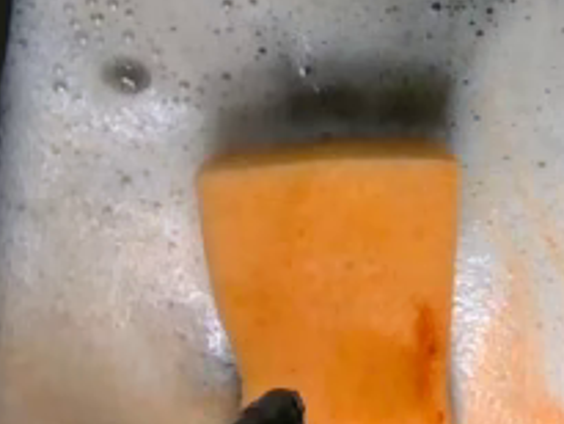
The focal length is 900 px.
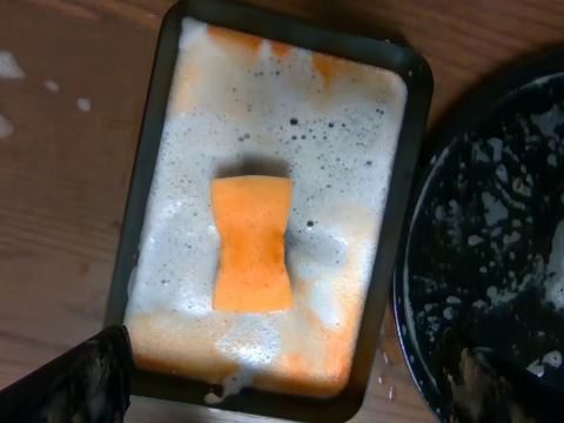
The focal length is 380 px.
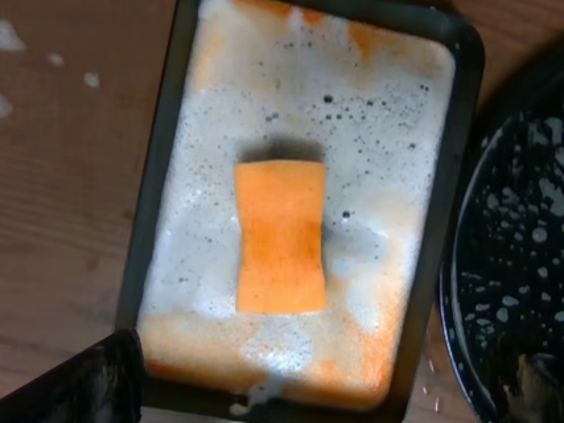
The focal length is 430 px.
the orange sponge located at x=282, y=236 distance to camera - 26.8 cm
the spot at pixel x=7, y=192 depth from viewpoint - 29.6 cm
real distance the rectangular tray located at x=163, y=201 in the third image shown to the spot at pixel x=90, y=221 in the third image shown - 5.4 cm
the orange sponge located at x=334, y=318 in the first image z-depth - 20.5 cm
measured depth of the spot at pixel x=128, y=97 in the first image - 20.9 cm
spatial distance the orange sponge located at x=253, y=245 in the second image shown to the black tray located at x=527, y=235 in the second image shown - 22.3 cm
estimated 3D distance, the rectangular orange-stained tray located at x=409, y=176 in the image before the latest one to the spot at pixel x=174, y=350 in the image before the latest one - 22.1 cm
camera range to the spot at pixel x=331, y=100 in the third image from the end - 20.7 cm
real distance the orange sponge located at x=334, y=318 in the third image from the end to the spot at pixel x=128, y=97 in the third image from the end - 6.7 cm
